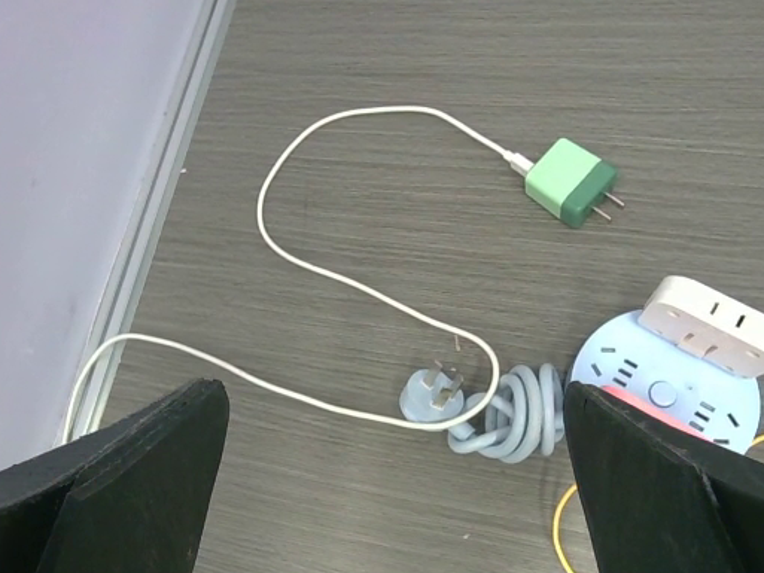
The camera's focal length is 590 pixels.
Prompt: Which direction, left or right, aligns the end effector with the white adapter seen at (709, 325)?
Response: right

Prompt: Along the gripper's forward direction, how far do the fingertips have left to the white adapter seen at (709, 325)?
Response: approx. 92 mm

